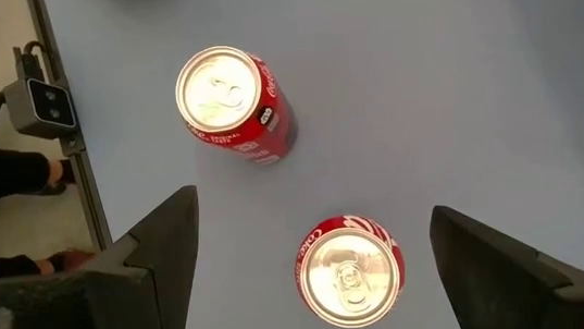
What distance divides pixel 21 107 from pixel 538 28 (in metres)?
0.452

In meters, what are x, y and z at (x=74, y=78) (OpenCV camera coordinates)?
(-0.223, -0.088, 0.364)

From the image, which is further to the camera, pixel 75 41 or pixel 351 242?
pixel 75 41

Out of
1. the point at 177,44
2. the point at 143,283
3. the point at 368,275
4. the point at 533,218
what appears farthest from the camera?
the point at 177,44

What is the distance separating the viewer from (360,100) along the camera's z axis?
1.050ft

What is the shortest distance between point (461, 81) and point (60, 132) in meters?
0.367

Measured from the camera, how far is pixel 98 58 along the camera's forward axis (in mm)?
365

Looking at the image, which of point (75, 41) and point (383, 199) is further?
point (75, 41)

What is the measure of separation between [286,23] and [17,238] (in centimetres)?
122.2

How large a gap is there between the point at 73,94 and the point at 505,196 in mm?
419

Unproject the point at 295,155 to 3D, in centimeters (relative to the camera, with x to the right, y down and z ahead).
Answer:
(0.3, -0.8, 32.2)

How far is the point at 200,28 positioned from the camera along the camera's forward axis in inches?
13.86

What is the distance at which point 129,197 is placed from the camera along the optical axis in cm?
33.5

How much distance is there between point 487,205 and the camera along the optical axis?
291 millimetres

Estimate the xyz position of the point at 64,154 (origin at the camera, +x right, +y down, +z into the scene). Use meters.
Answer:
(-0.220, -0.010, 0.345)

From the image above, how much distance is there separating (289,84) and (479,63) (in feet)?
0.562

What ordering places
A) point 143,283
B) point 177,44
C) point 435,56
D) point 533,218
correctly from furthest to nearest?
point 177,44 → point 435,56 → point 533,218 → point 143,283

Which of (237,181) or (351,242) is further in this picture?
(237,181)

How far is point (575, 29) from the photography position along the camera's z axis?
0.297 m

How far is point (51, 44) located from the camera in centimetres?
37.1

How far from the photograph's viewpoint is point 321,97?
12.83 inches

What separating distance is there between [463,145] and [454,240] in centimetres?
23.9

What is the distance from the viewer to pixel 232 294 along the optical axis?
308mm
